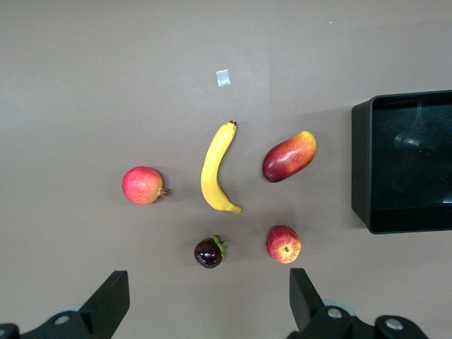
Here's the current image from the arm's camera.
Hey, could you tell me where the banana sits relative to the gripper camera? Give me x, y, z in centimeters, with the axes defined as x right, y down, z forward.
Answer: -2.8, 4.4, 55.2
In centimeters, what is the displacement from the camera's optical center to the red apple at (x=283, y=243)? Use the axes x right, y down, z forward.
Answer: 10.8, 13.8, 53.5
